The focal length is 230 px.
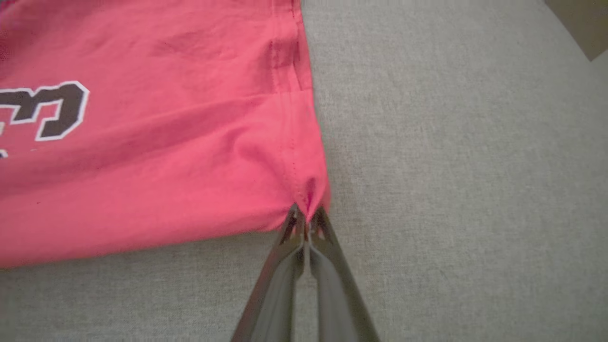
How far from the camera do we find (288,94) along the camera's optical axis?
0.491 ft

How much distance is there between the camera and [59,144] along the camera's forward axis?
128mm

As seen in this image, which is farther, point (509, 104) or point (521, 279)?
point (509, 104)

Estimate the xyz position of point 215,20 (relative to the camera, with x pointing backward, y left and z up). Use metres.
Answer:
(-0.169, 0.065, 0.125)

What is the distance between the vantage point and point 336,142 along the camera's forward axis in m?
0.154

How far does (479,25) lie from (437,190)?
0.611ft

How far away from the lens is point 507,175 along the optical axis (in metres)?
0.157

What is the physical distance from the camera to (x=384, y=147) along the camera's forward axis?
15.6cm

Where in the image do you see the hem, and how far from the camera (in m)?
[304,127], 0.130 m

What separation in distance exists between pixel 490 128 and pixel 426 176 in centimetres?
7.0

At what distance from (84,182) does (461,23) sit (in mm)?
318

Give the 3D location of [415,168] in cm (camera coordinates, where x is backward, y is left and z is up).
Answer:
(-15.3, -7.3, 1.4)

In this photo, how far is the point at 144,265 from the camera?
0.127 metres

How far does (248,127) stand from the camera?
0.136 metres

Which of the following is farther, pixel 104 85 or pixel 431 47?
pixel 431 47

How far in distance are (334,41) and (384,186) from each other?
0.403 feet

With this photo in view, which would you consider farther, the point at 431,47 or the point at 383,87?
the point at 431,47

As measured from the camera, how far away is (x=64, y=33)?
15.6 centimetres
